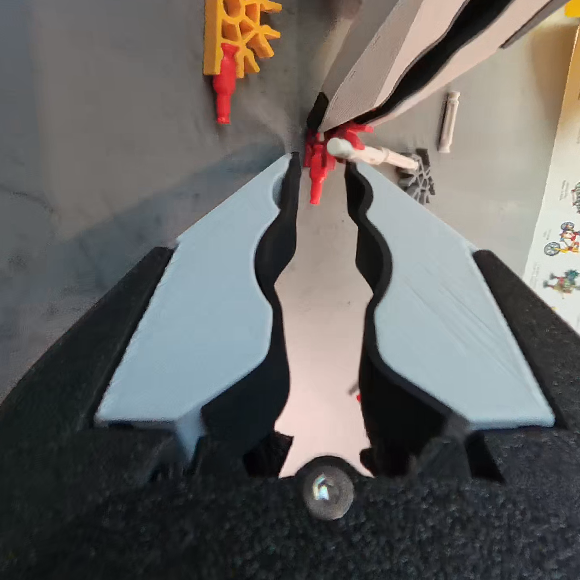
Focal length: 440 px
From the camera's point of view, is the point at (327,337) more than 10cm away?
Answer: yes
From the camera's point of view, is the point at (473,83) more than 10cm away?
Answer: yes
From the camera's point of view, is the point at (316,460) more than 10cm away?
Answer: no
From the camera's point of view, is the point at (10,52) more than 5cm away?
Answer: yes
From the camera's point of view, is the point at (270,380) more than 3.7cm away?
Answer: yes
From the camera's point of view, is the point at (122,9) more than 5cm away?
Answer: yes
